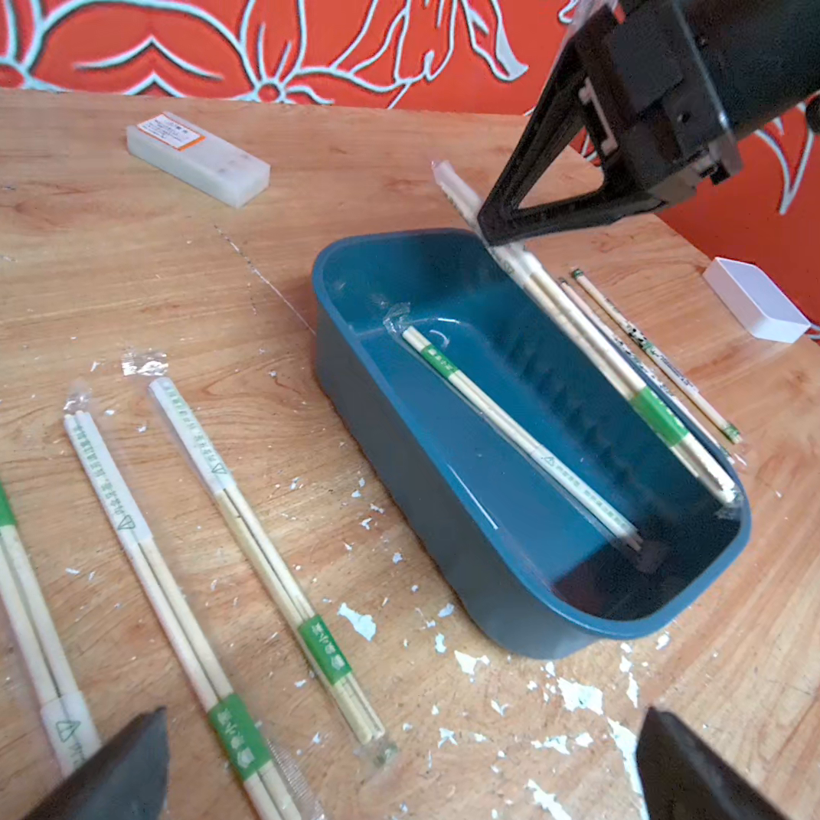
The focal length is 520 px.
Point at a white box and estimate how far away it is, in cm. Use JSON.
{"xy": [766, 311], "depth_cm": 54.1}
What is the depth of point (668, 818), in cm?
7.8
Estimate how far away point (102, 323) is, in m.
0.291
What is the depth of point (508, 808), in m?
0.206
